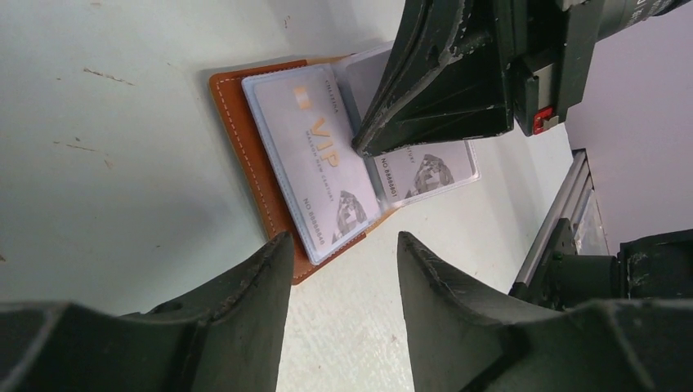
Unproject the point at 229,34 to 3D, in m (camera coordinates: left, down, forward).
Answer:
(0.056, -0.077, 0.165)

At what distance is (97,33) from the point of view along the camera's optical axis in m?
0.128

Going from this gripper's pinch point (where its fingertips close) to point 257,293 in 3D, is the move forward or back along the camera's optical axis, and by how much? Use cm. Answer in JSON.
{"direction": "back", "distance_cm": 5.9}

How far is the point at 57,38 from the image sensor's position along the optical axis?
12.0 cm

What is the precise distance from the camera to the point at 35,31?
116 millimetres

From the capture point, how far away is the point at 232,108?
15.6 centimetres

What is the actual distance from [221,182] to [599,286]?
401 mm

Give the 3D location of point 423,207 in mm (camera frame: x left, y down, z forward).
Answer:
(-56, 8, 261)

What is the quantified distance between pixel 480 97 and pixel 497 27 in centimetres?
4.8

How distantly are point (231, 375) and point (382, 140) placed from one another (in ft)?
0.454

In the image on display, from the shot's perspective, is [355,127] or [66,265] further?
[355,127]

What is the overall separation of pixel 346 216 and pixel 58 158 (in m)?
0.123

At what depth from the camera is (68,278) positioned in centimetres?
11.5

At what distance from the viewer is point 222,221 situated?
0.504 ft

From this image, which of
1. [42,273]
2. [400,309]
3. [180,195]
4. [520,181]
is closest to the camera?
[42,273]

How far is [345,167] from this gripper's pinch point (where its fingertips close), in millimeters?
54

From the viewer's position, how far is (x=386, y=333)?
219mm

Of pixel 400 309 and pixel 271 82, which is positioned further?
pixel 400 309

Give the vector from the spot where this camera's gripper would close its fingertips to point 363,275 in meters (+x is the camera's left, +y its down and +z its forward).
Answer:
(-0.011, 0.029, 0.061)

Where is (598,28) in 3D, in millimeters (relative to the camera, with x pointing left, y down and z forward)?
(-87, -58, 121)

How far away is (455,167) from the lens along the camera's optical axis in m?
0.212

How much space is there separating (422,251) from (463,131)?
0.089m

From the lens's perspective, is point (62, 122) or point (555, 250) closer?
point (62, 122)

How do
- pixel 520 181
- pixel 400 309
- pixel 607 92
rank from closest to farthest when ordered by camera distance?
1. pixel 400 309
2. pixel 520 181
3. pixel 607 92

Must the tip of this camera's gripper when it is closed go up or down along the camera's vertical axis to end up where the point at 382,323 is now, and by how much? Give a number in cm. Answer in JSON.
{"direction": "down", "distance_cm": 6.1}

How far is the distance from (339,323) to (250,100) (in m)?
0.126

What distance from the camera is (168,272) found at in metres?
0.137
